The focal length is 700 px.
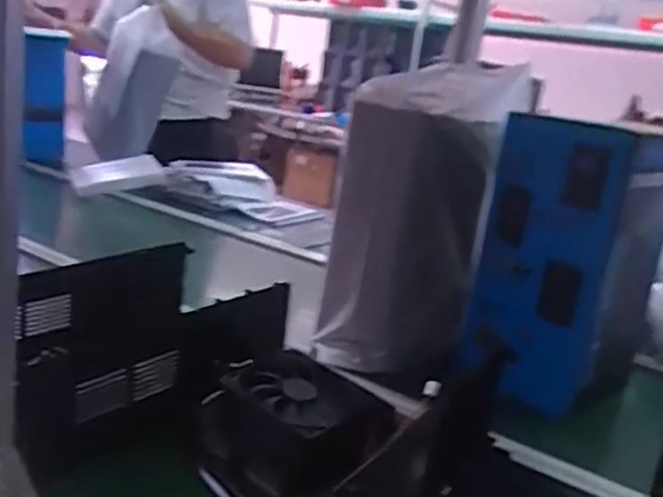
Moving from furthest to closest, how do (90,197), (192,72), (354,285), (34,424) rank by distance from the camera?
(192,72) → (90,197) → (354,285) → (34,424)

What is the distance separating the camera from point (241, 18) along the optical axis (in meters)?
2.24

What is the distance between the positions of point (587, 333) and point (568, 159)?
22.2 centimetres

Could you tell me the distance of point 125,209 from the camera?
5.524 feet

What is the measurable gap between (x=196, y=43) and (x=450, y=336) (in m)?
1.49

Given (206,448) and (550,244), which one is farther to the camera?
(550,244)

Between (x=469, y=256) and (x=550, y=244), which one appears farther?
(x=469, y=256)

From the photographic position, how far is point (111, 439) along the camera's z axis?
2.217 ft

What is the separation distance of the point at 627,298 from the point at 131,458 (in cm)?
65.2

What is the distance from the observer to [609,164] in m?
0.82

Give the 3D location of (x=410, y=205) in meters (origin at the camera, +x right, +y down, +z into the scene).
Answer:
(0.108, -0.059, 0.964)

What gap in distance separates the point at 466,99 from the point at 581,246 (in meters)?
0.23

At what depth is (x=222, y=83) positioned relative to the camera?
86.58 inches

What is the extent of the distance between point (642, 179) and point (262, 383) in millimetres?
499

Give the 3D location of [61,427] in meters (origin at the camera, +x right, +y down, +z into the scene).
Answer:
(-0.253, 0.168, 0.645)

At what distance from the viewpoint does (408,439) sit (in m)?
0.59

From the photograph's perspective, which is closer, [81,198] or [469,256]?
[469,256]

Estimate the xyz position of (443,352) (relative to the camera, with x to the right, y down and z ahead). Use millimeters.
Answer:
(159, 149, 1010)

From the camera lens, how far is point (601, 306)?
895 mm

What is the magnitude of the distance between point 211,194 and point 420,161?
0.93 m

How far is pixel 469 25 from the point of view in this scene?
1.18 metres

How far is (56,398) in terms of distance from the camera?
63.1 cm

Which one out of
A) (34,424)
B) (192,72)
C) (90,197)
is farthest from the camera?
(192,72)
